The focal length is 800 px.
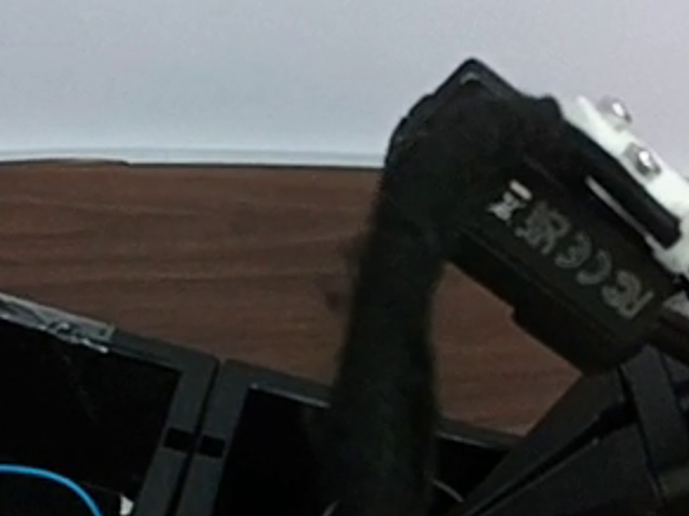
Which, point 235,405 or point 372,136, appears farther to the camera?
point 372,136

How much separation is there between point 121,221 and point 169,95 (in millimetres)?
96

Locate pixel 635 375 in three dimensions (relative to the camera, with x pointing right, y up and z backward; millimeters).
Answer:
(62, -25, -161)

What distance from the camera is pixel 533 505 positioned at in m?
0.16

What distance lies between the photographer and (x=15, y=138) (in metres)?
0.44

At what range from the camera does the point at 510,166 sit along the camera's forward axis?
0.12 metres

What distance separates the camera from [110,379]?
238 mm

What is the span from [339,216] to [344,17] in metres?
0.12

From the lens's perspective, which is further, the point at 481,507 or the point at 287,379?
the point at 287,379

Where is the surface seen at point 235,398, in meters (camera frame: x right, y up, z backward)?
(-0.032, -0.040, -0.228)

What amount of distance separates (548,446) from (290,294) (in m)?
0.23

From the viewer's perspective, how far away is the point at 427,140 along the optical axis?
0.378 ft

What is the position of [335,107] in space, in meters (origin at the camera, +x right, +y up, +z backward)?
(-0.007, 0.094, -0.493)

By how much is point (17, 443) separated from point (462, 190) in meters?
0.21

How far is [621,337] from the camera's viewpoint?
124 mm

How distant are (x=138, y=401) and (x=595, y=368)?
15.8cm

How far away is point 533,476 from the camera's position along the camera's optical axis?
168 mm

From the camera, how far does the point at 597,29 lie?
505 mm

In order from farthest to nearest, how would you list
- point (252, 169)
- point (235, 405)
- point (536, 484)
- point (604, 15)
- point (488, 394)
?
point (604, 15) → point (252, 169) → point (488, 394) → point (235, 405) → point (536, 484)

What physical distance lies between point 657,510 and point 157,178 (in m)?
0.34

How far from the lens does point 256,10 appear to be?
0.43 meters

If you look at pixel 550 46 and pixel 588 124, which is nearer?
pixel 588 124

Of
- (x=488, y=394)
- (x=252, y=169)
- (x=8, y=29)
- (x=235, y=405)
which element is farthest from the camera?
(x=252, y=169)
